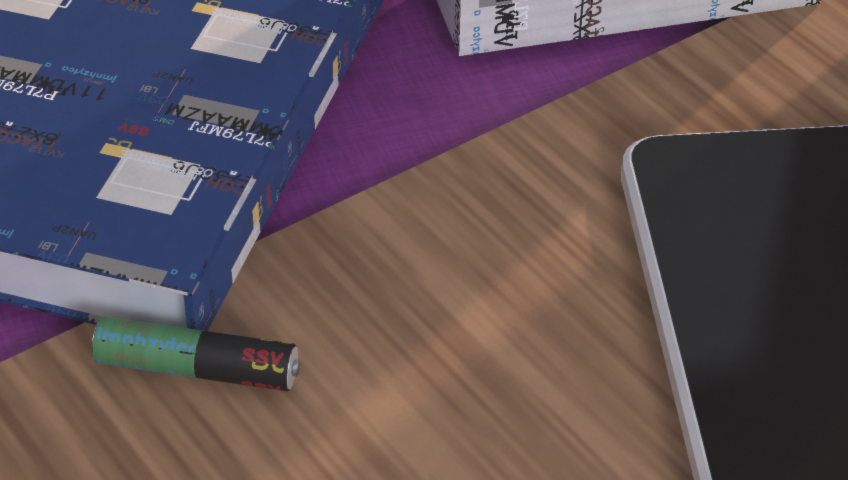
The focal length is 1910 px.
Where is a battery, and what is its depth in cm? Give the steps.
Location: (195, 353)
Opposite edges: (93, 338), (299, 368)
Apparent size = √((299 − 93)² + (368 − 338)²) = 208 px
Actual size ≈ 4.6 cm
Distance from the camera = focal length × actual size ÷ apparent size = 1910 × 4.6 ÷ 208 = 42.2 cm
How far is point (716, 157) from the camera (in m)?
0.463
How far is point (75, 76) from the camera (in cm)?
46.7
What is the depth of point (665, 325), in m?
0.424
